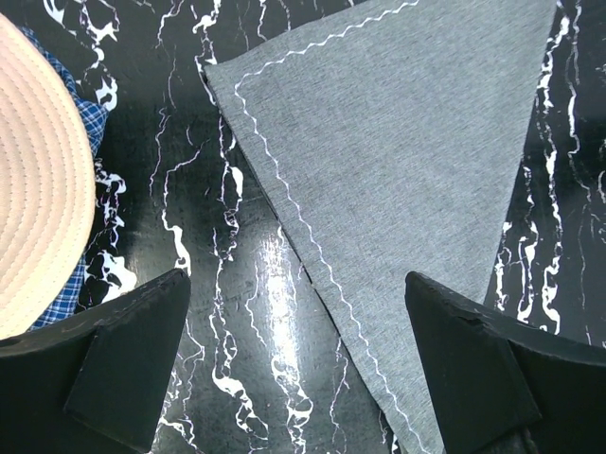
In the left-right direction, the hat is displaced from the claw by 129mm left.
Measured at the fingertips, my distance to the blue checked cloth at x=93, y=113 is 164mm.
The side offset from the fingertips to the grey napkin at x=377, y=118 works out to 73mm right.
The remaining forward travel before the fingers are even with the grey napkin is 241mm.
